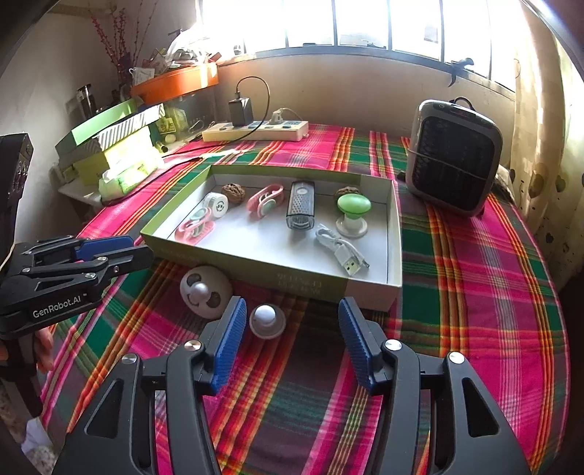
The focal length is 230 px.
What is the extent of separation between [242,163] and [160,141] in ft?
1.355

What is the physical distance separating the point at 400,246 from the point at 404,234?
7.1 centimetres

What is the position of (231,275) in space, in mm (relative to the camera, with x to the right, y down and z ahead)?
(-49, 26, 183)

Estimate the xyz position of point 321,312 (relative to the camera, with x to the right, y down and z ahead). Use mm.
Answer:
(24, 51, 165)

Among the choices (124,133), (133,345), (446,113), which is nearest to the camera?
(133,345)

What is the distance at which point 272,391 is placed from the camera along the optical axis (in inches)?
4.93

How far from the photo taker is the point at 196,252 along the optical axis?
0.175 m

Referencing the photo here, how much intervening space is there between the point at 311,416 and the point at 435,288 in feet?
0.478

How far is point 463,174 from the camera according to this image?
0.190 meters

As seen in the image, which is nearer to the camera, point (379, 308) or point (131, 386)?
point (131, 386)

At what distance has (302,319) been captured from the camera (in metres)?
0.162

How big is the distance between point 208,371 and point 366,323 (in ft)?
0.217

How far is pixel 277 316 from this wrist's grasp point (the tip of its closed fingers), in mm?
26

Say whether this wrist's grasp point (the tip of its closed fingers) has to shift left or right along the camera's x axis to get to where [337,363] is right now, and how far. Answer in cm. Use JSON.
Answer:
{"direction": "right", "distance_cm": 3.1}

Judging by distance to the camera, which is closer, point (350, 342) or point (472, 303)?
point (350, 342)

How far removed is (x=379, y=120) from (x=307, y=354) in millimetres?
574

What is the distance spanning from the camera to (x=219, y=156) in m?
0.398

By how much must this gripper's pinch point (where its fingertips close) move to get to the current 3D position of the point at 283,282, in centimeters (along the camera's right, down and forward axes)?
(-0.6, -0.8, 3.8)

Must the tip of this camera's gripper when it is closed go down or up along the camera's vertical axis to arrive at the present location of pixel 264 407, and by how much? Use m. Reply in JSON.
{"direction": "down", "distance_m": 0.069}

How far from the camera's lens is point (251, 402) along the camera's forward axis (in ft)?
0.394

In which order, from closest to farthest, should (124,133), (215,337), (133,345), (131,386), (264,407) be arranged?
1. (131,386)
2. (215,337)
3. (264,407)
4. (133,345)
5. (124,133)

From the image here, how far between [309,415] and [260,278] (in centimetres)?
10.8

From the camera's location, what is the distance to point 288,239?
0.220m

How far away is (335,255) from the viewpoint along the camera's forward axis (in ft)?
0.663

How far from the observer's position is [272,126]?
43.3cm

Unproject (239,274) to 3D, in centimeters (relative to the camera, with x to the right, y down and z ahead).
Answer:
(-4.1, 2.4, 17.8)
